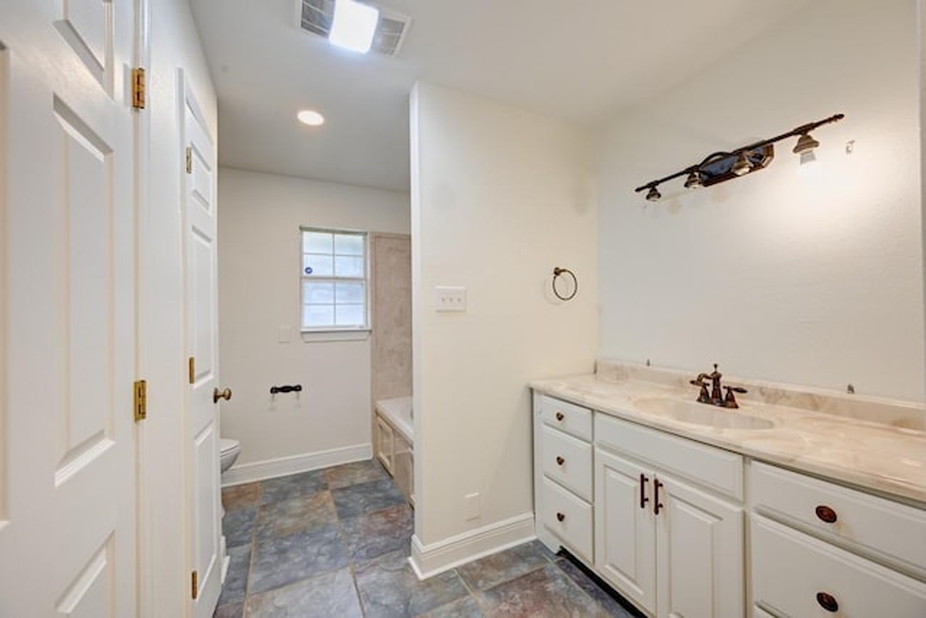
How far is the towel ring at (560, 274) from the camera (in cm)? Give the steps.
Endpoints: (563, 268), (564, 301)
Physical size: about 20.5 cm
Apparent size = sqrt((564 - 563)^2 + (301 - 268)^2) = 33 px
Focal length: about 360 px
Distance = focal length * physical size / apparent size = 360 * 20.5 / 33 = 223.6 cm
